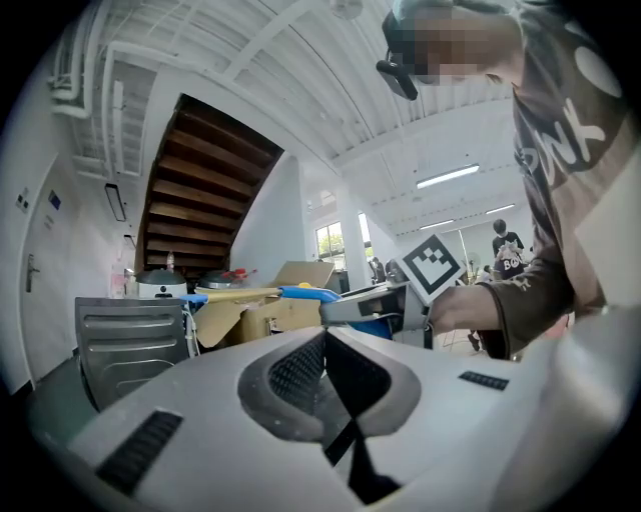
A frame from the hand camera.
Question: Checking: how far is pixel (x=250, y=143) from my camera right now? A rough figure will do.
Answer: 137 centimetres.

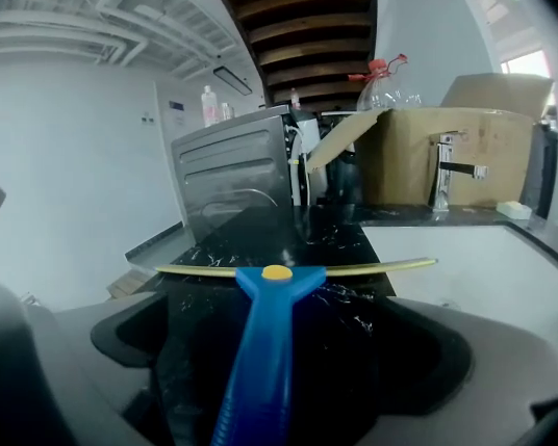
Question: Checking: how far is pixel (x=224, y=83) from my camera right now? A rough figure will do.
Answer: 277 centimetres.

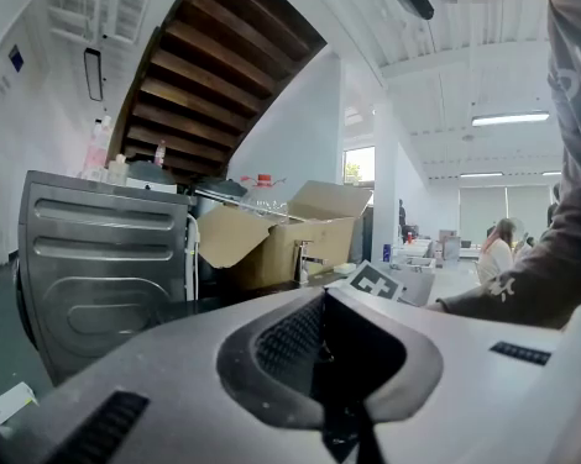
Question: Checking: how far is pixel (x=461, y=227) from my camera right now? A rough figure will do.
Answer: 472 centimetres.

